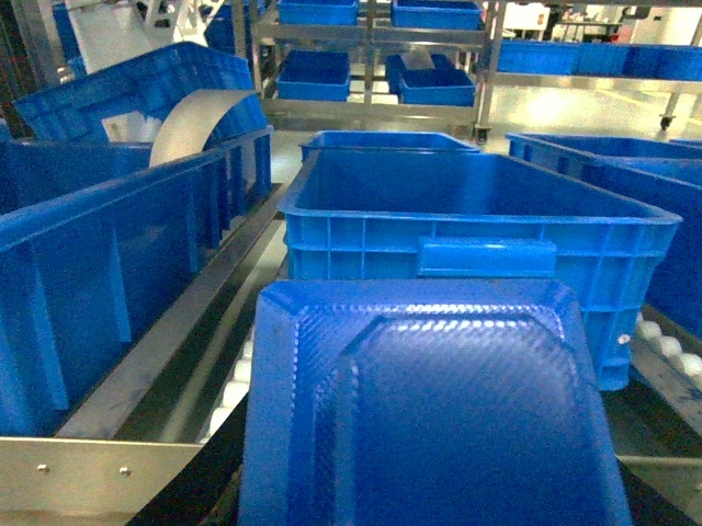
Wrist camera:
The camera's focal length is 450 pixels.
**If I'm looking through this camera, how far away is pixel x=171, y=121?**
Close to 67 centimeters.

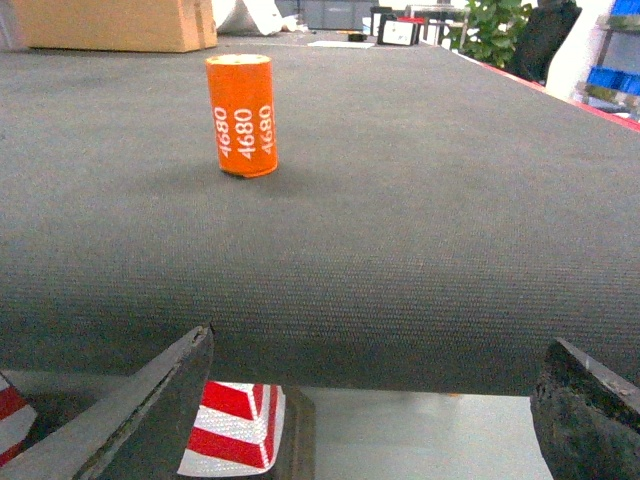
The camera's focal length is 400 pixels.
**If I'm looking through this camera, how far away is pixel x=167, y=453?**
Close to 8 centimeters.

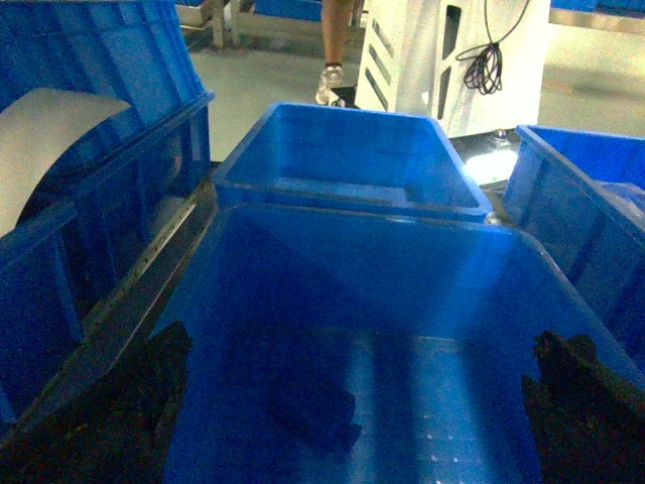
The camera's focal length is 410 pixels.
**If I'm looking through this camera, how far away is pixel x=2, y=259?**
Close to 31 centimeters.

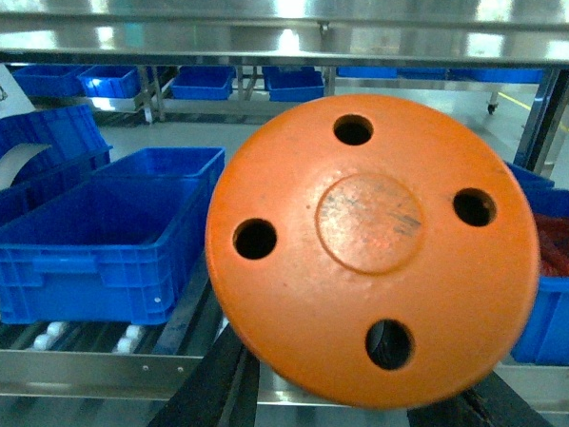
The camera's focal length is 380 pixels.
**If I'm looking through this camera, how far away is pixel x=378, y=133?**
Close to 8 centimeters.

